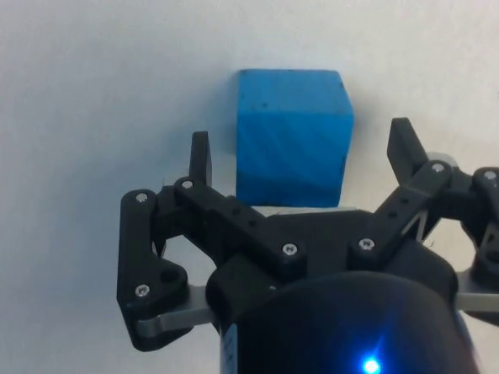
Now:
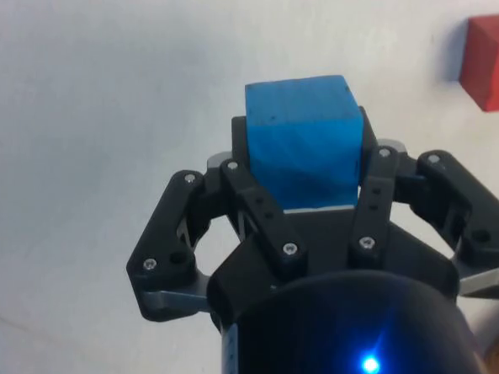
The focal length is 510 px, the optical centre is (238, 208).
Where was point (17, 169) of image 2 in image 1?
[11, 290]
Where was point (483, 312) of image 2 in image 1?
out of view
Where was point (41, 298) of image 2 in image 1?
out of view
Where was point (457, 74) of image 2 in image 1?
out of view
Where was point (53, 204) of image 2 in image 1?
[52, 327]
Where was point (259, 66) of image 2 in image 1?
hidden
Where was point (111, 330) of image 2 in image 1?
out of view
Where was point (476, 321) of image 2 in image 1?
out of view
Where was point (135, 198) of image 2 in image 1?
hidden
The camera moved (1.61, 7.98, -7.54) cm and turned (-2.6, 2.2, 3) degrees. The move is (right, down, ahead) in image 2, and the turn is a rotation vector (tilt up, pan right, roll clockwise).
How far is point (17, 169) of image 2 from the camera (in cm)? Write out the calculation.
In image 1: (11, 290)
Lens distortion: small
Without the rotation = (11, 290) rotated by (2.6, -2.2, -3) degrees = (-7, 280)
Shift in y = 280 − 169 = 111 px
Pixels from centre = 280 − 208 = 72 px
Depth = (focal length × move down − pixels from centre × move ahead) ÷ shift = (510 × 7.98 − 72 × (-7.54)) ÷ 111 = (4069.8 − (-542.88)) ÷ 111 = 4612.68 ÷ 111 = 41.6 cm
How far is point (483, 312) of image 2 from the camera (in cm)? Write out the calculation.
In image 1: out of view, so can't triangulate
Depth ≈ 55.9 cm
